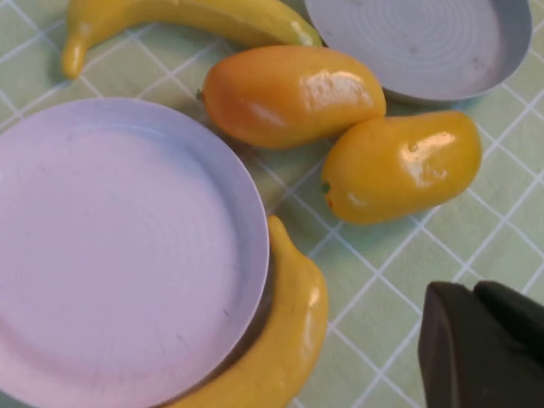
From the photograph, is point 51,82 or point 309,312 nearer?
point 309,312

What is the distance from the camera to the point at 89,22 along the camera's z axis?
0.35 meters

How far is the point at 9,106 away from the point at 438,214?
0.30 metres

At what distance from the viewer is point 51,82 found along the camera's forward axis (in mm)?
354

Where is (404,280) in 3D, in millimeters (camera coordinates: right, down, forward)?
(86, 50, 338)

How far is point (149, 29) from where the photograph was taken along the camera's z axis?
0.38m

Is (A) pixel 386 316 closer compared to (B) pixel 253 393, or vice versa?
(B) pixel 253 393

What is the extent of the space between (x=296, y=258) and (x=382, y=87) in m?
0.15

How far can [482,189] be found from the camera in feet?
1.21

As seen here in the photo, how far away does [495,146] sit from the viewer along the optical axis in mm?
384

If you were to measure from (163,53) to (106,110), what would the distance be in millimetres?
69

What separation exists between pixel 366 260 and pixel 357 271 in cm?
1.0

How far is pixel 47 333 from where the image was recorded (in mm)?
294

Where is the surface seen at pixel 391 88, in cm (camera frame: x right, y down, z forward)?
(8.8, -8.6, 38.8)

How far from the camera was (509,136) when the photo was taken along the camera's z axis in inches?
15.34

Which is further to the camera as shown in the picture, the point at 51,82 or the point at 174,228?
the point at 51,82

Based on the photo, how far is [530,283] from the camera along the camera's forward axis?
1.145 ft
